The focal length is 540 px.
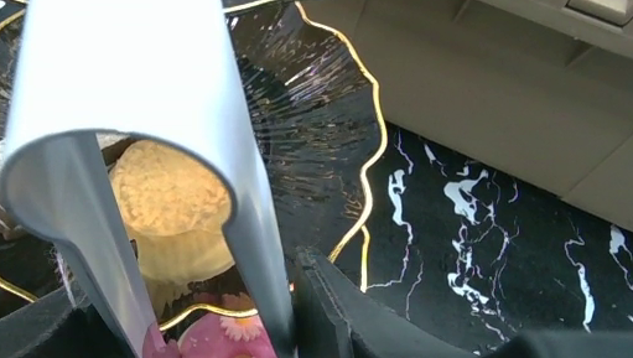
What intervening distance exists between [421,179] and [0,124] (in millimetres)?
314

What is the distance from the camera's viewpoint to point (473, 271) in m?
0.41

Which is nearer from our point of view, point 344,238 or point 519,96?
point 344,238

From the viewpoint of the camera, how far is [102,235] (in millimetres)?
95

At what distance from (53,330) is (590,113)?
14.99 inches

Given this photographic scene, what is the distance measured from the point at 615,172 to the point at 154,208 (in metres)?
0.35

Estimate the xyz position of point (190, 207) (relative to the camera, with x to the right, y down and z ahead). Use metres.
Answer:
(-0.047, 0.011, 0.196)

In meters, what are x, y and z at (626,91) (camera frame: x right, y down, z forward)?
(0.189, -0.054, 0.360)

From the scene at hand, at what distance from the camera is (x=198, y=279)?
0.648ft

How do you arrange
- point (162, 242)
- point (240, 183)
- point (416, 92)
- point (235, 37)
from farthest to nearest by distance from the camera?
point (416, 92)
point (235, 37)
point (162, 242)
point (240, 183)

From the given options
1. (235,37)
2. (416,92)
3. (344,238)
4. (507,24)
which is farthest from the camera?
(416,92)

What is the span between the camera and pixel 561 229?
44.8cm

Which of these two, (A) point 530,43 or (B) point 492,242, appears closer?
(A) point 530,43

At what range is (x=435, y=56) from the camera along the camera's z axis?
15.49 inches

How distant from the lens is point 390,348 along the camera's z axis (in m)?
0.08

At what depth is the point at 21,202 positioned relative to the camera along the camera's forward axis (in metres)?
0.07

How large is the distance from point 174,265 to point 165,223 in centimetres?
1.6

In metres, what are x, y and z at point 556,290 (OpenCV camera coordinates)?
(0.172, 0.081, 0.413)

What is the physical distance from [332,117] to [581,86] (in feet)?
0.64

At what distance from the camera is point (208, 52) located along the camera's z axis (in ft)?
0.28

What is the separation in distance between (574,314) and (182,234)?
1.061 ft

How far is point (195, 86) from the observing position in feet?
0.26

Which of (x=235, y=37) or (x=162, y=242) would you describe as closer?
(x=162, y=242)
